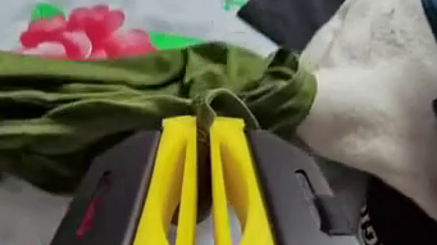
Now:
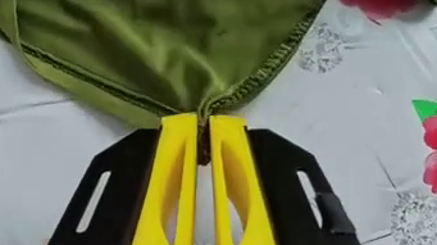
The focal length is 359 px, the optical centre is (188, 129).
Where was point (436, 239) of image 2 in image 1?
out of view
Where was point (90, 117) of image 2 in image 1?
out of view
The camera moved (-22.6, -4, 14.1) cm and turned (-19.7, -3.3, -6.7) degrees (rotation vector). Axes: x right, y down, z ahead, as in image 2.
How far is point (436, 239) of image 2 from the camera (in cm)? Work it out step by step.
In image 1: out of view, so can't triangulate
Depth by eye: about 17.5 cm
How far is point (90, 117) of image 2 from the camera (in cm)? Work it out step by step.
In image 1: out of view, so can't triangulate
Depth by eye: about 20.3 cm
